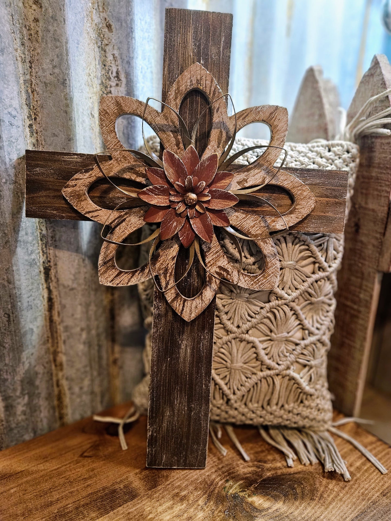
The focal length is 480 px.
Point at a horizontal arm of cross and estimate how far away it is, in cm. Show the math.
Position in the image: (70, 163)
Opposite edges: (25, 181), (343, 199)
Size in pixels = √((343 - 25)² + (199 - 181)²) = 319 px
Real size ≈ 32.0 cm
Distance from the camera = focal length · real size / size in pixels = 480 · 32.0 / 319 = 48.2 cm
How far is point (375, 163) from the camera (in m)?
0.541
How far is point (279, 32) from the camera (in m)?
0.673
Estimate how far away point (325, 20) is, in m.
0.688
